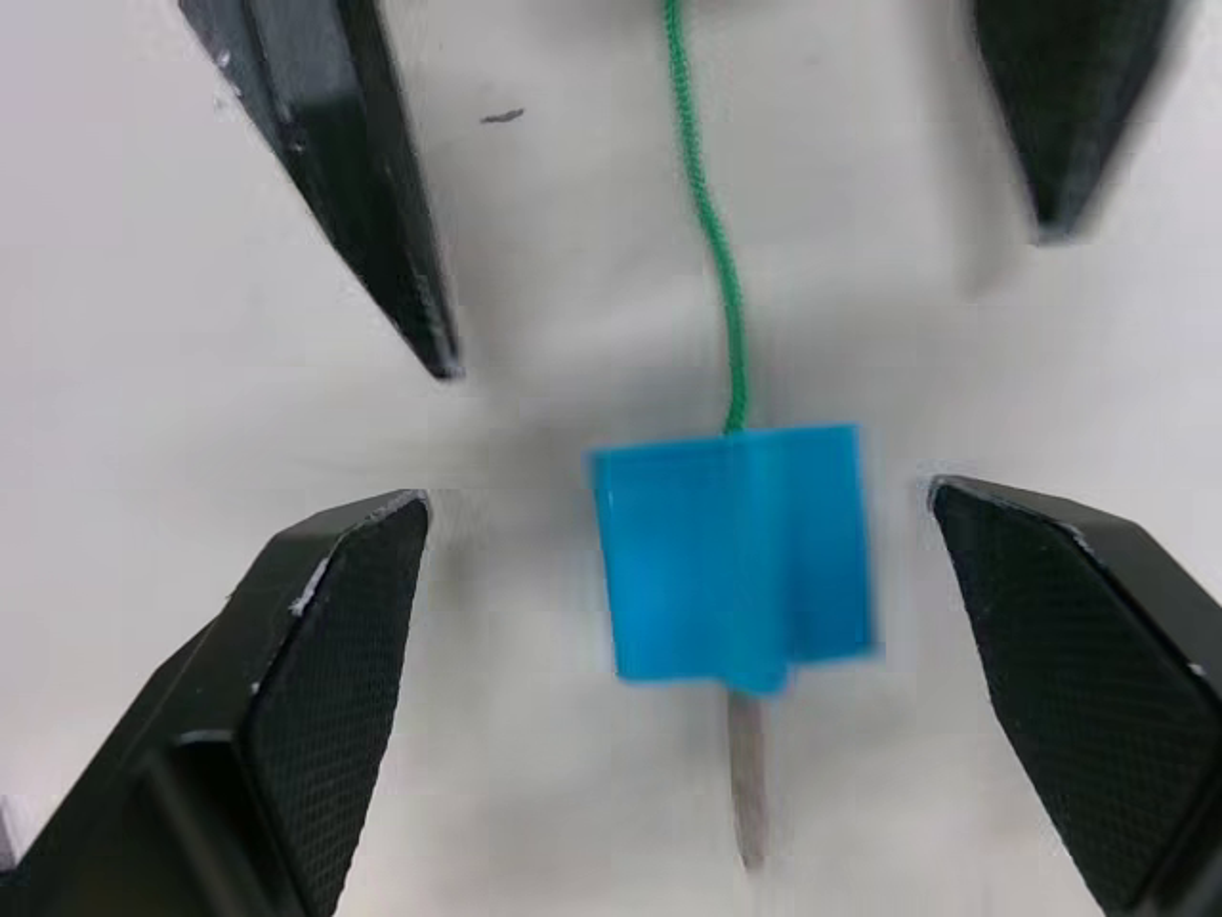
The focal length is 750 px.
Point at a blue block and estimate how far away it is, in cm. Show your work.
Pixel: (736, 553)
Edges: (607, 579), (867, 552)
Size in pixels = √((867 - 607)² + (579 - 552)²) = 261 px
True size ≈ 3.2 cm
Depth = focal length × true size / size in pixels = 750 × 3.2 / 261 = 9.2 cm
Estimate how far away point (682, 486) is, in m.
0.09
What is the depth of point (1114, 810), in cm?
6.9
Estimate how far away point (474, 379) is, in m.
0.11
